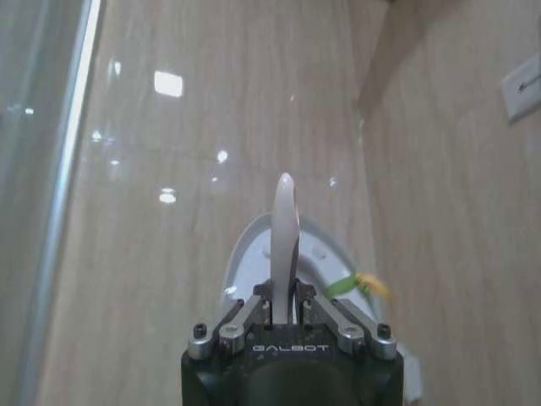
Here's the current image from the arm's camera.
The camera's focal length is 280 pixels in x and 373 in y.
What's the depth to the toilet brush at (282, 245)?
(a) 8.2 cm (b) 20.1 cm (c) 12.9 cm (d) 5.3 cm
(b)
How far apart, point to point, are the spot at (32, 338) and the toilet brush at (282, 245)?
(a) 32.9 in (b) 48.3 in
(a)
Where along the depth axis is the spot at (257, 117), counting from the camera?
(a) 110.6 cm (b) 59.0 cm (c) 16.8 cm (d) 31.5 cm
(a)
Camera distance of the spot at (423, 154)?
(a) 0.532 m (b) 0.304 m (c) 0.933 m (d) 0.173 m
(c)
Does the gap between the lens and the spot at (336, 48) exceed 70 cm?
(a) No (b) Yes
(b)
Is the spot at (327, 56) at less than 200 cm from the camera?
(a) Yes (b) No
(a)
